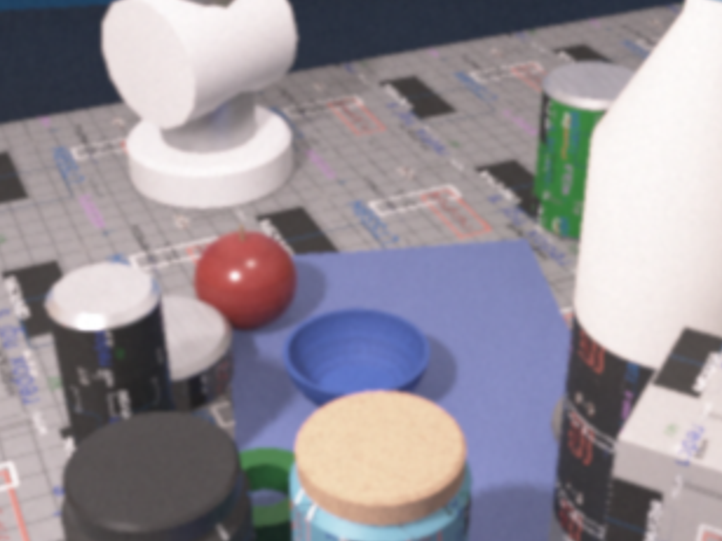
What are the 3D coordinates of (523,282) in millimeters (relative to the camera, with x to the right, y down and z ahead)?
(111, 8, 811)

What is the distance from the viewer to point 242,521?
503 mm

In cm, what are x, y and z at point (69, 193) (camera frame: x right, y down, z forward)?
(-22.3, -5.9, 92.5)

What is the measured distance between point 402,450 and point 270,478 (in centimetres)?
16.7

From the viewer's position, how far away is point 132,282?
571mm

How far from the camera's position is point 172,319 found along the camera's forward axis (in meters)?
0.717

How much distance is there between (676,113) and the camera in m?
0.434

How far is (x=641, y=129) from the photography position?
44.3cm

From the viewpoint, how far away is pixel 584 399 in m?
0.510

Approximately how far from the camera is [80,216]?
0.894 metres

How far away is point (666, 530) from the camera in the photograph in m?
0.395

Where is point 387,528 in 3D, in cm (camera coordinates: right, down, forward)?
(1.1, 10.2, 47.2)

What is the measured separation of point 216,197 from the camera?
89.2 cm
